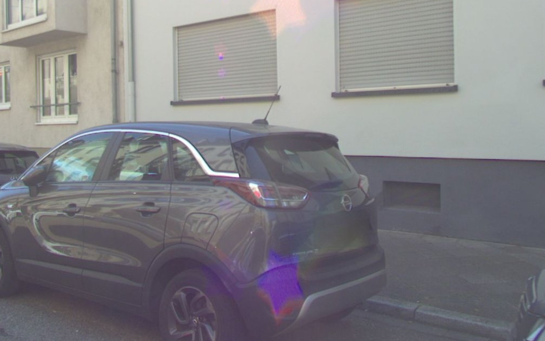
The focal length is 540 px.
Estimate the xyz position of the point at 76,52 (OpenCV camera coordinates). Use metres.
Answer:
(-4.37, -2.55, 11.50)

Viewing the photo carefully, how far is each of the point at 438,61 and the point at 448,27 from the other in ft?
1.42

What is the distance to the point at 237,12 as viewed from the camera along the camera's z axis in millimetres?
8767

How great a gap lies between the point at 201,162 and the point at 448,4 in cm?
496

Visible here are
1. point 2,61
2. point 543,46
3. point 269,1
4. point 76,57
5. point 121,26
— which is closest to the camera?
point 543,46

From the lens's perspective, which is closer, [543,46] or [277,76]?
[543,46]

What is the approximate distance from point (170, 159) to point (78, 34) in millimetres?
8729

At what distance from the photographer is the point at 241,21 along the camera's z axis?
8927mm

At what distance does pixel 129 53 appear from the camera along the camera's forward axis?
10323 millimetres

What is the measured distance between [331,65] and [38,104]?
8.27 meters

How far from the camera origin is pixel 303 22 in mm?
8117

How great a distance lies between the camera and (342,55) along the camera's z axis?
796 centimetres

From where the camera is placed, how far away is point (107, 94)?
10.9 meters

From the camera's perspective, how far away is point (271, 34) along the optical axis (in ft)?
28.2

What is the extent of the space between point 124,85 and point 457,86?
21.0 feet

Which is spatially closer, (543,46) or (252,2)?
(543,46)

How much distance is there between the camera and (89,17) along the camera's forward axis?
1114 cm

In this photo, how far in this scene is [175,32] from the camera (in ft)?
31.9

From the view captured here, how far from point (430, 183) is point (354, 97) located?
1.53m

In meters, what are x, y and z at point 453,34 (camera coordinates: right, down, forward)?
(2.30, -1.70, 7.05)

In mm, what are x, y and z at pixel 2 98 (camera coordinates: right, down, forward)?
(-7385, -1885, 13993)

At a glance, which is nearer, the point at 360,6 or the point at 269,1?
the point at 360,6

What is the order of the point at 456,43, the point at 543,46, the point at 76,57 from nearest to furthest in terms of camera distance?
the point at 543,46 → the point at 456,43 → the point at 76,57
